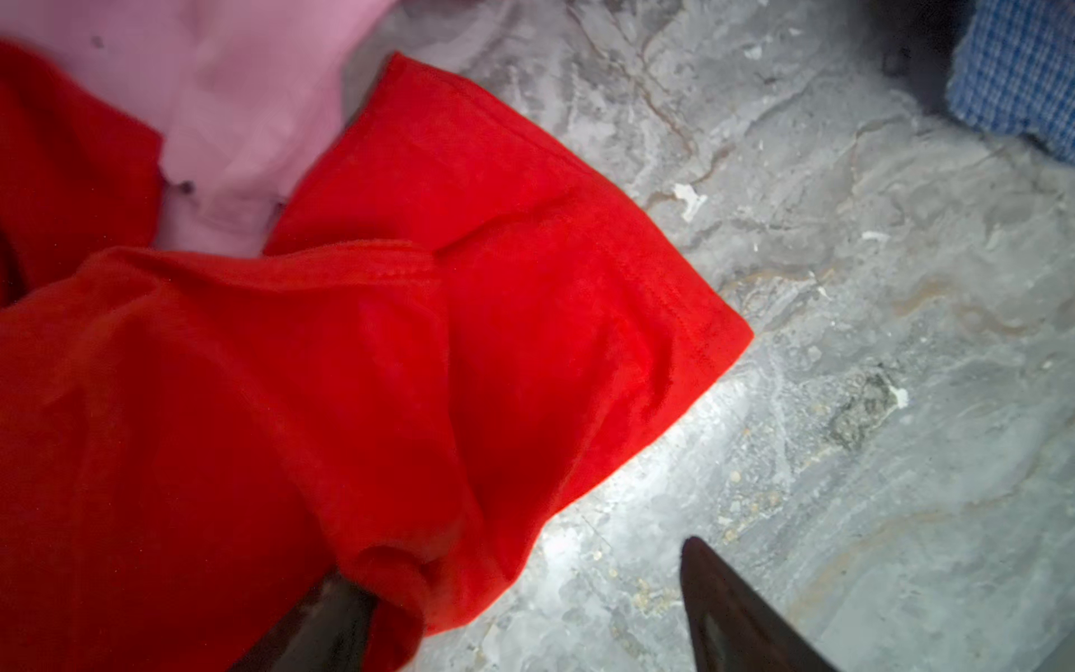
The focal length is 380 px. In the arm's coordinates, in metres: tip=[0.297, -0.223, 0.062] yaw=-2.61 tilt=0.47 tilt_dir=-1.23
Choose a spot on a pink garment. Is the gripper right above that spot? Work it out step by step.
Pink garment: at (221, 71)
Where the gripper would land: (515, 501)
Offset right in the picture ≈ -0.086 m
Offset up in the picture ≈ 0.126 m
Picture right, in the arm's axes = (cos(yaw), sin(yaw)) = (cos(-2.61), sin(-2.61)) = (-0.862, -0.507)
Picture up, in the arm's axes = (-sin(yaw), cos(yaw)) = (0.507, -0.862)
Move = offset right × picture right + offset up × picture up = -0.086 × (-0.862, -0.507) + 0.126 × (0.507, -0.862) = (0.138, -0.065) m
New position = tip + move = (0.297, -0.223) + (0.138, -0.065) = (0.435, -0.288) m
Length of the move = √(0.138² + (-0.065)²) = 0.153 m
Lined up (within 0.02 m)? 0.153 ≥ 0.02, so no
